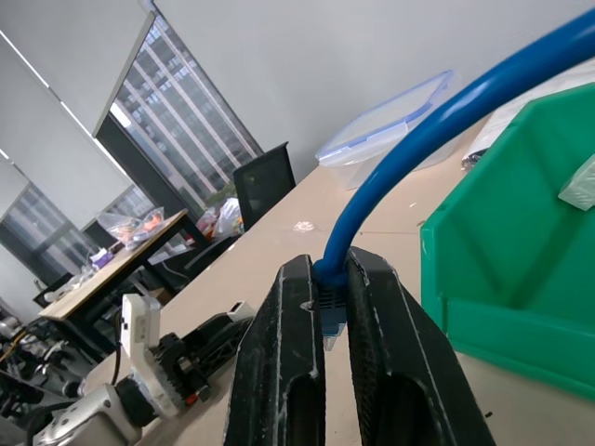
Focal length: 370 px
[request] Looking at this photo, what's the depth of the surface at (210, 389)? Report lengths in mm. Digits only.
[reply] 336
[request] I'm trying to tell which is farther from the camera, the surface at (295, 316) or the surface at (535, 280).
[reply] surface at (535, 280)
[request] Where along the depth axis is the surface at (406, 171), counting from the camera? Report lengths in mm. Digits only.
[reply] 66
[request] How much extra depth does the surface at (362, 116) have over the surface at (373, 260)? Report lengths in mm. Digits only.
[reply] 589
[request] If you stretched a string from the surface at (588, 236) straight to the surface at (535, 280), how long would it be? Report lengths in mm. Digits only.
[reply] 50
